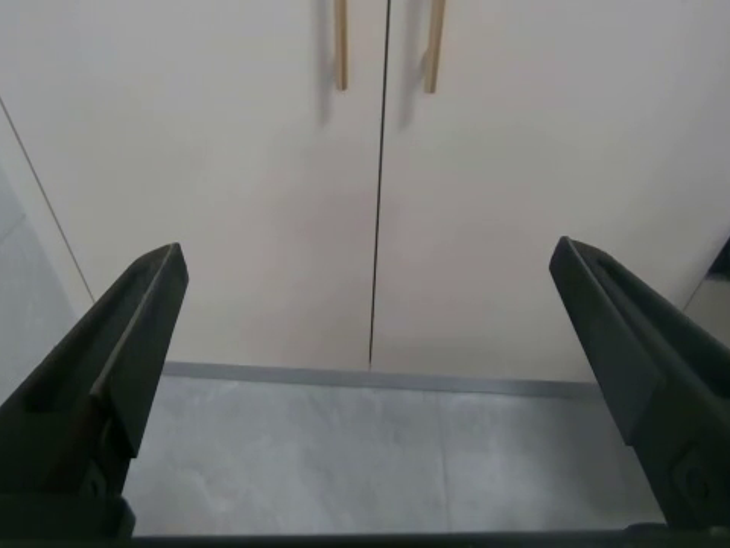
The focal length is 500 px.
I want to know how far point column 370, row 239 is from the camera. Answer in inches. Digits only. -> 24
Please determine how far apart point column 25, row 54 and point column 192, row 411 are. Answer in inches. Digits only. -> 24
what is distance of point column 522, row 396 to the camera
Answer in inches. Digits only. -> 35
